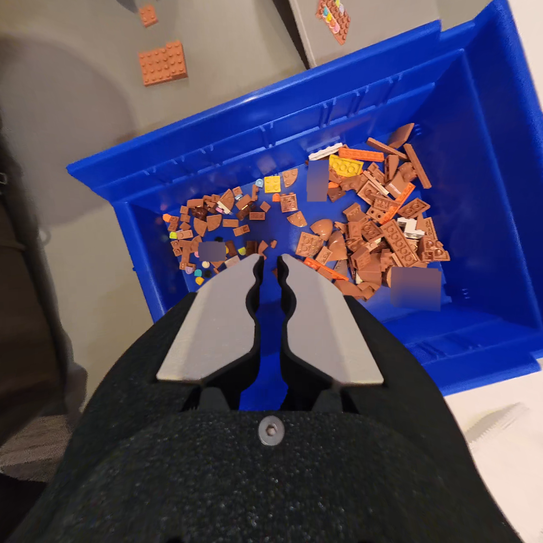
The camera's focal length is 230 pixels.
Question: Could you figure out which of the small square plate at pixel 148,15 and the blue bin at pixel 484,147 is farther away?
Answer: the small square plate

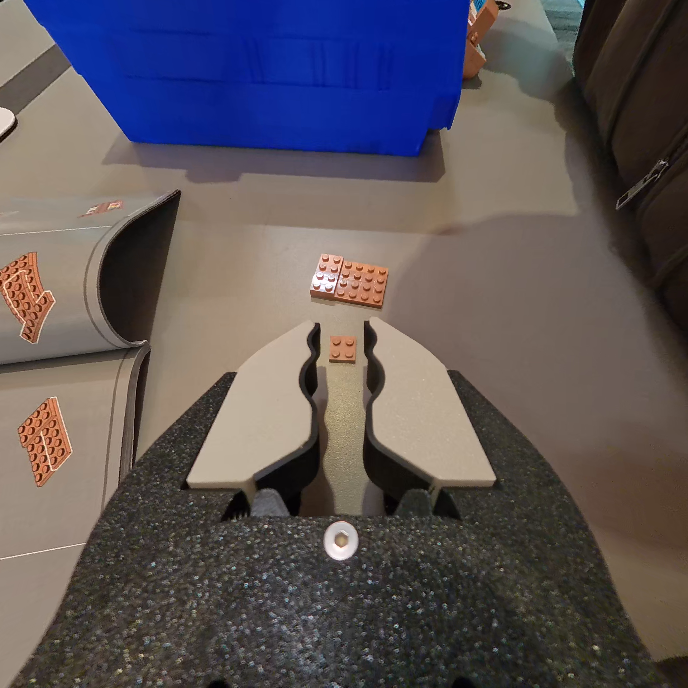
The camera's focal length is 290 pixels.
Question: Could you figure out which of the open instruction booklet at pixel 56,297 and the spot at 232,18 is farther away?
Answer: the spot at 232,18

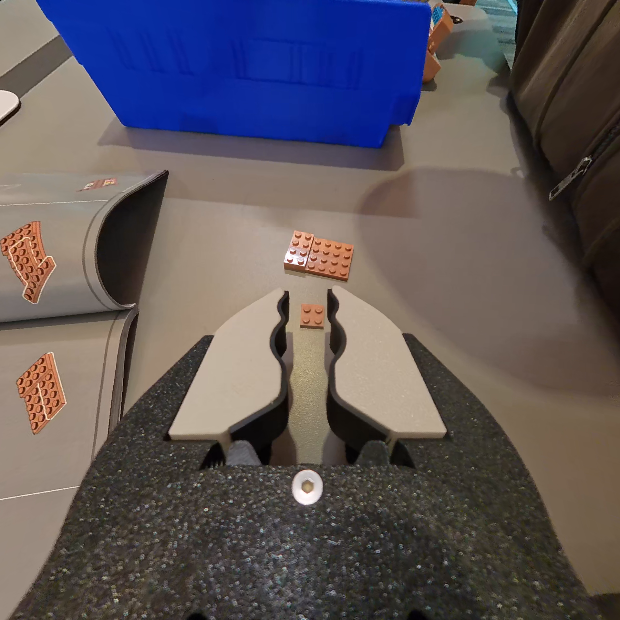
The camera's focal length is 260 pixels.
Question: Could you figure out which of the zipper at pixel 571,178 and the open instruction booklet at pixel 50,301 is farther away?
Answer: the zipper

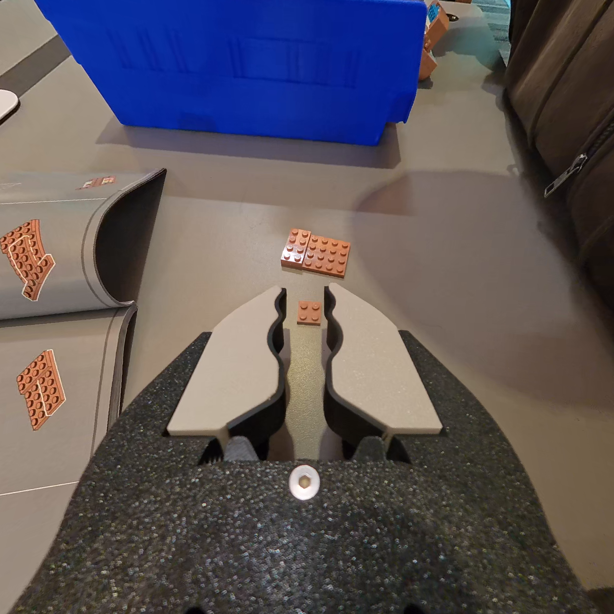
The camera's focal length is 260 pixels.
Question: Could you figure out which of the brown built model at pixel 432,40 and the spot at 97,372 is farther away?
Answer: the brown built model at pixel 432,40

